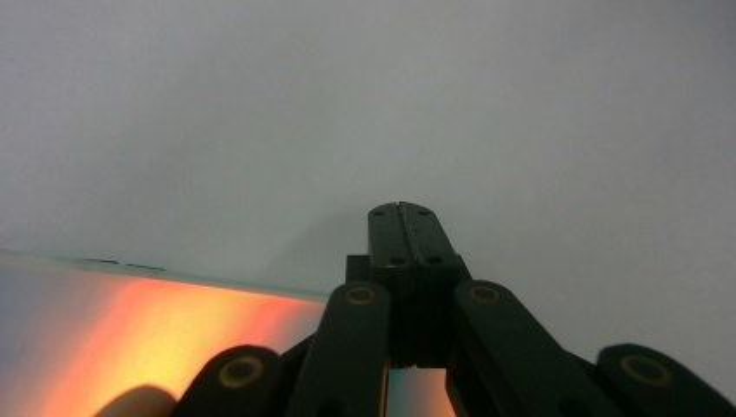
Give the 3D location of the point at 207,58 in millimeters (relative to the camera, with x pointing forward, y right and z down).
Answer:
(131, -56, -53)

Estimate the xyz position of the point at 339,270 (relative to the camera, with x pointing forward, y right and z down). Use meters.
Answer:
(0.109, -0.008, 0.018)

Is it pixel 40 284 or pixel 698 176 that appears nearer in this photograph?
pixel 40 284

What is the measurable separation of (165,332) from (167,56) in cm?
9.2

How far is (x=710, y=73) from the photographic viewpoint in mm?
140

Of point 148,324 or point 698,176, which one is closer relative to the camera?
point 148,324

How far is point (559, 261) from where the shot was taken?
0.12 m

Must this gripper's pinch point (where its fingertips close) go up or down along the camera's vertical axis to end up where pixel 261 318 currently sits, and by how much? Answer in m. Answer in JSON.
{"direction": "down", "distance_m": 0.020}

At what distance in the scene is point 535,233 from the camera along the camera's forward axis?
120 millimetres

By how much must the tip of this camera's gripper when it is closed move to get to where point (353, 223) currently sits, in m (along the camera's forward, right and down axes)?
(0.004, -0.014, -0.003)

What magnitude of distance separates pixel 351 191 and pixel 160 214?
0.06m

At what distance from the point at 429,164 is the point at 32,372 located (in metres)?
0.13

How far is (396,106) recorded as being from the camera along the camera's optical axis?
0.13m

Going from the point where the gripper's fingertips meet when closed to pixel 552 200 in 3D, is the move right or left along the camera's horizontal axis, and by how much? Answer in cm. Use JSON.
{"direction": "right", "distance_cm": 5.1}

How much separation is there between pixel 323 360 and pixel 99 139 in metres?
0.11

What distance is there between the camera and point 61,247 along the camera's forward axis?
110 millimetres

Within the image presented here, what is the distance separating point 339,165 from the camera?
12.2 cm

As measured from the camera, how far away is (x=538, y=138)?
0.13m

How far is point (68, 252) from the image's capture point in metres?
0.11

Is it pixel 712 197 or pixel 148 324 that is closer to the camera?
pixel 148 324

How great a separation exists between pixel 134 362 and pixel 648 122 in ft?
0.60

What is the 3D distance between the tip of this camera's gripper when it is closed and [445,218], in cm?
1.7

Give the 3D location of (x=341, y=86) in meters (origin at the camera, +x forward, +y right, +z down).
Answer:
(0.131, -0.009, -0.043)

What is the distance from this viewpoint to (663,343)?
4.44 inches

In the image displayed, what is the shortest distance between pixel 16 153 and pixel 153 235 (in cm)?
5.2
